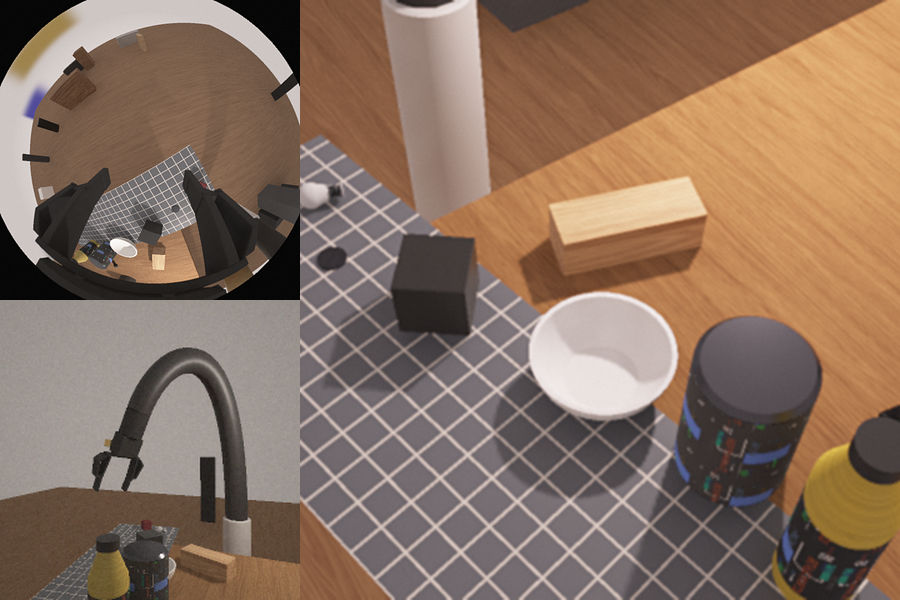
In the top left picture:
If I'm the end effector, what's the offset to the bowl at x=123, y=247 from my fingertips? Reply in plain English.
Roughly 9.0 cm to the left, 33.7 cm down and 1.7 cm forward.
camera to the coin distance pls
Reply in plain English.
Roughly 23.4 cm.
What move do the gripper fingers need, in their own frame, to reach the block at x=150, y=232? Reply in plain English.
It needs 0.7 cm to the right, 18.1 cm down and 1.8 cm forward.
